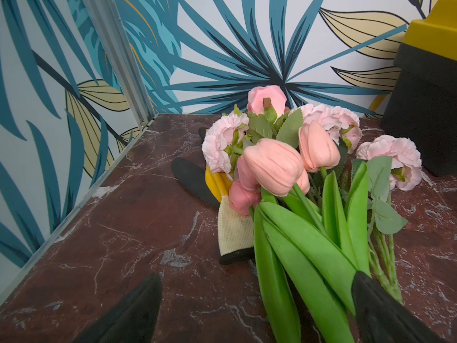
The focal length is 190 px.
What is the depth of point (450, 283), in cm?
18.1
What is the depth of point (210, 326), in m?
0.160
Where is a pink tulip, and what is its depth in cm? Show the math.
Pixel: (320, 153)
Opposite edges: (311, 121), (323, 166)
Size in pixels = √((323 - 311)² + (166 - 121)²) = 47 px
Real size ≈ 4.0 cm
Distance = focal length · real size / size in pixels = 190 · 4.0 / 47 = 16.2 cm
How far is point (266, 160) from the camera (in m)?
0.140
